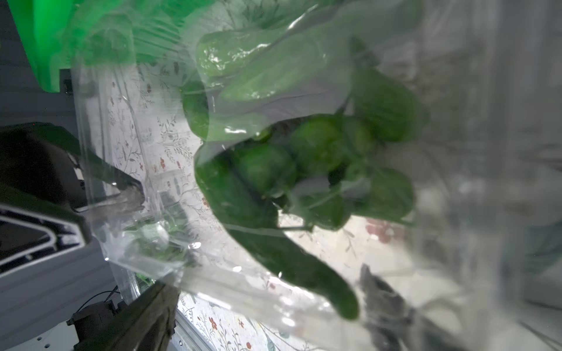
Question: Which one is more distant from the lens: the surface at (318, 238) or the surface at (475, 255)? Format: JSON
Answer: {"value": "surface at (318, 238)"}

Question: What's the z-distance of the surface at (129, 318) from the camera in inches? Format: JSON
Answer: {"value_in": 2.6}

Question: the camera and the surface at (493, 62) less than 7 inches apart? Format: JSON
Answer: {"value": true}

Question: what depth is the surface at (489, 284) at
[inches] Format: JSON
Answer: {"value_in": 3.4}

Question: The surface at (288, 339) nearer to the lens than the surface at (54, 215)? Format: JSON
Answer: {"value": false}

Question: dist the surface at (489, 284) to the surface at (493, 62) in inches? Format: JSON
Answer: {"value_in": 3.4}

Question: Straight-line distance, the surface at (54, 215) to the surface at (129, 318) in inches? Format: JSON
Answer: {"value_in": 2.7}

